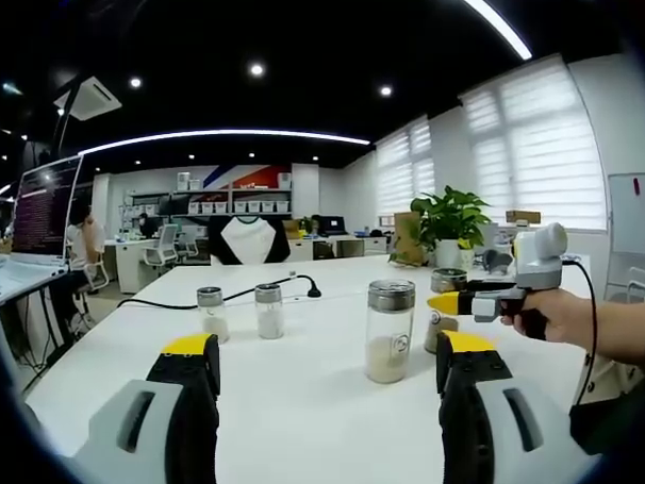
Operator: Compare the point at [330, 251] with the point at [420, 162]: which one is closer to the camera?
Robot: the point at [420, 162]
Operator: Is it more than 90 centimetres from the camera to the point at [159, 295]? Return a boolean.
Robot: false
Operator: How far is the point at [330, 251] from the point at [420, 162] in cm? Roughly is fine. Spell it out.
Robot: two hundred sixteen centimetres
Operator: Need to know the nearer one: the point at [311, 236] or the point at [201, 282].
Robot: the point at [201, 282]
